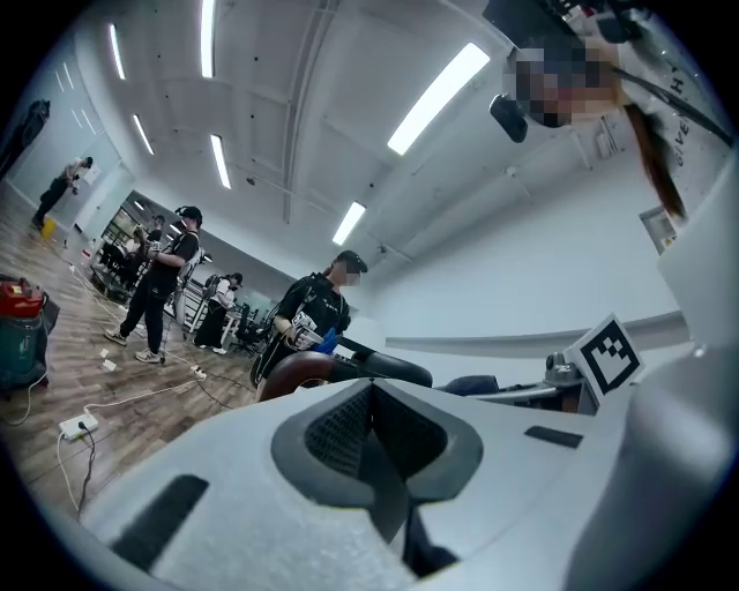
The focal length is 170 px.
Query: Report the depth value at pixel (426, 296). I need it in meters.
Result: 2.812 m.
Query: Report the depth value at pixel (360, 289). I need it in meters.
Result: 4.988 m.
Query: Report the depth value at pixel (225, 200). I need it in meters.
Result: 3.819 m.
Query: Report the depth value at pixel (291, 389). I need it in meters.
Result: 0.118 m.
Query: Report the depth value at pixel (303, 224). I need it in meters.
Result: 4.338 m.
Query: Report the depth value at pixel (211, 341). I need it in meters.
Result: 2.563 m.
